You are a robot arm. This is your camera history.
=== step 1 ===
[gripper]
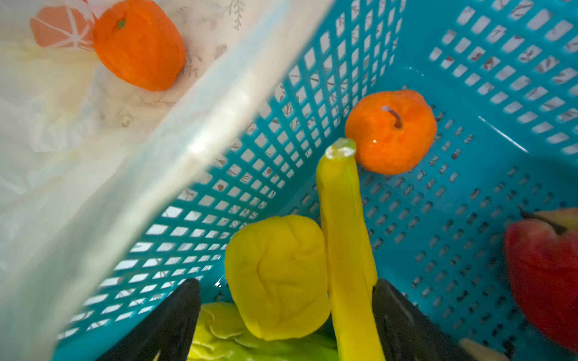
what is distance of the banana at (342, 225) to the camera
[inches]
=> 4.7
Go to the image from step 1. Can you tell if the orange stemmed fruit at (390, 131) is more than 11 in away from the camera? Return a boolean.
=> false
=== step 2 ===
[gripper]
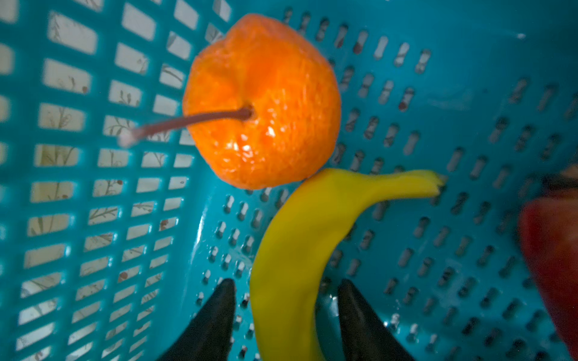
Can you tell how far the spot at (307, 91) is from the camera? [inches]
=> 2.5
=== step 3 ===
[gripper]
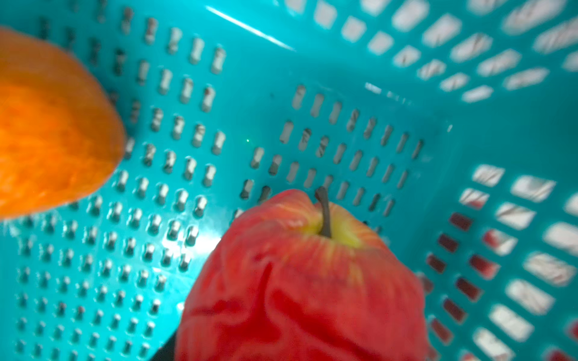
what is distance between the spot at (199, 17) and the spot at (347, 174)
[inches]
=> 3.6
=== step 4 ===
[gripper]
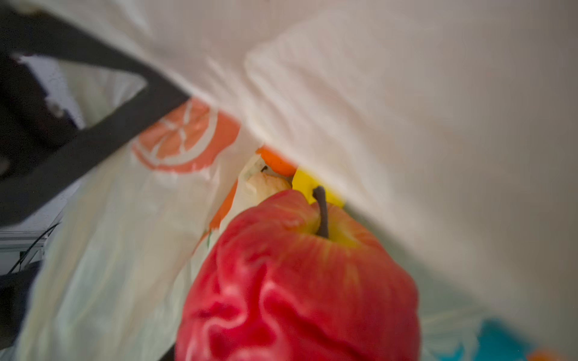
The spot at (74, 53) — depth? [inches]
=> 2.3
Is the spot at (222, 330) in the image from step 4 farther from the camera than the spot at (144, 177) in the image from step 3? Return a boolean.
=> false
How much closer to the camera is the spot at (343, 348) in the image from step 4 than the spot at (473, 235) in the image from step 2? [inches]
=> 1.4
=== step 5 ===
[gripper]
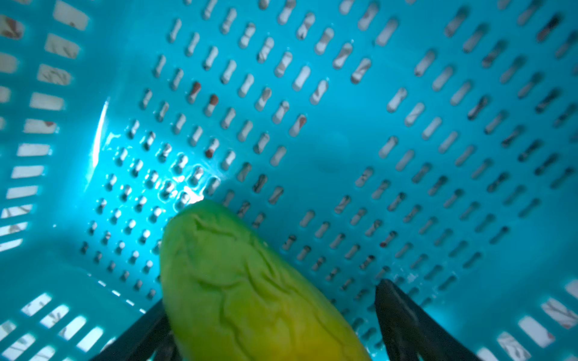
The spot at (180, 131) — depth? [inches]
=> 3.7
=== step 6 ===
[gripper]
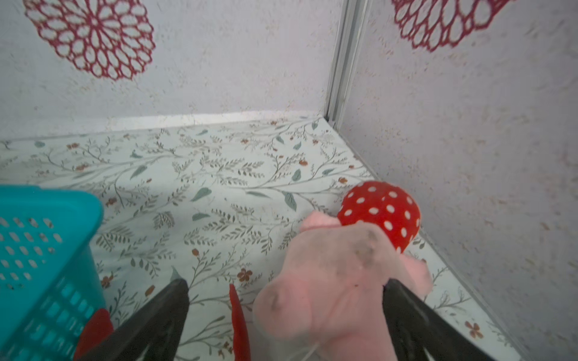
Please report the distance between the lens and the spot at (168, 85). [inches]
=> 16.8
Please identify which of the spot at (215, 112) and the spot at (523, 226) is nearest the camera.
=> spot at (523, 226)
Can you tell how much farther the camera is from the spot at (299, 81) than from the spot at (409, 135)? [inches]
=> 6.0
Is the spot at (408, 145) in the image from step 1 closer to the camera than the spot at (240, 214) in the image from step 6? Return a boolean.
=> true
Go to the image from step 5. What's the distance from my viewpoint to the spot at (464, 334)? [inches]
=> 3.8
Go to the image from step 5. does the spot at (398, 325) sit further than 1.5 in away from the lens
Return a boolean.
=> true
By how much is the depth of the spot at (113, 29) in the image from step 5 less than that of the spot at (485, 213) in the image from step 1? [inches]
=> 2.8
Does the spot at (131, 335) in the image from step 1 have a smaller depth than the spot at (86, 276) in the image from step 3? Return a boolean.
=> true
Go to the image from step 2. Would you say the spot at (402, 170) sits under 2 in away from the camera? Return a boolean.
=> false
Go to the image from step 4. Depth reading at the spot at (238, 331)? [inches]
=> 2.3
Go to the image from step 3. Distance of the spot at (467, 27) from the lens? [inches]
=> 2.4
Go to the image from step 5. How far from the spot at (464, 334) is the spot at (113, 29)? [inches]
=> 7.9
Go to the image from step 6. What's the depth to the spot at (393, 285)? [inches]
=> 3.5
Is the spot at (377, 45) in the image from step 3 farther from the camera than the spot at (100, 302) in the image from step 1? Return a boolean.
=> false
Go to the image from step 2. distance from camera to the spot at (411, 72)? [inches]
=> 3.5
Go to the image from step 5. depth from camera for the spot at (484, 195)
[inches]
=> 3.5
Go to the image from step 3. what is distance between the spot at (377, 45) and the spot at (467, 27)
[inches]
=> 1.0
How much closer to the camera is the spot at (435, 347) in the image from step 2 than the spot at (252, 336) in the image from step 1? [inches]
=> 1.1
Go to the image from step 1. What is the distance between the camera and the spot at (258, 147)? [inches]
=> 4.5
